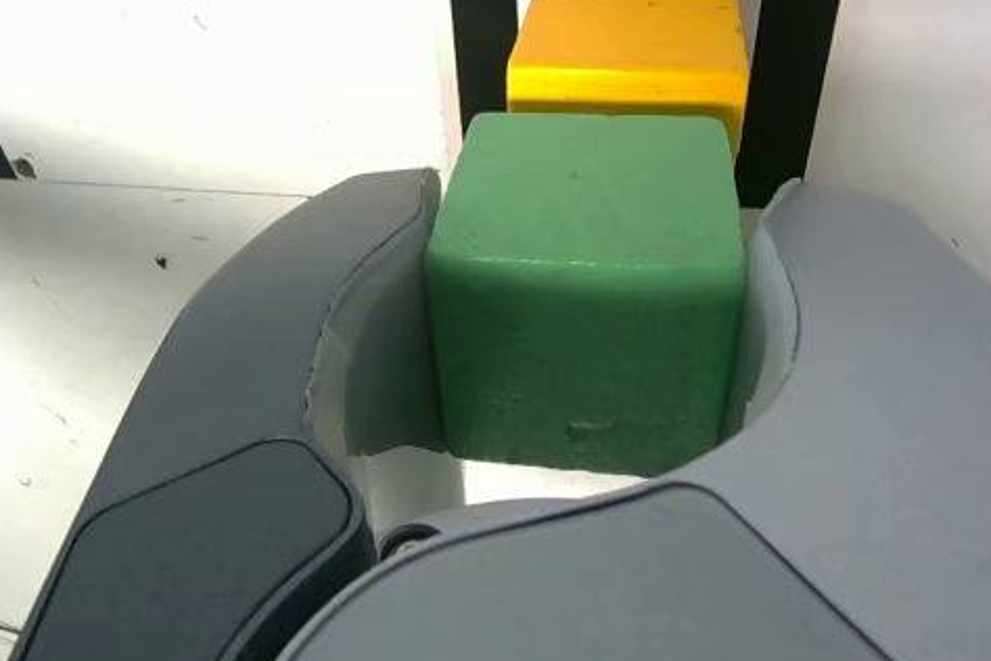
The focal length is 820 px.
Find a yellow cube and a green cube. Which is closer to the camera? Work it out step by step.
Yellow cube: at (598, 49), depth ≈ 14.2 cm
Green cube: at (565, 321), depth ≈ 10.1 cm
Compare the depths: 10.1 < 14.2
Closer: green cube
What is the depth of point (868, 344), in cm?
7.3
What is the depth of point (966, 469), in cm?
6.1
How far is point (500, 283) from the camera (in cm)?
10.0
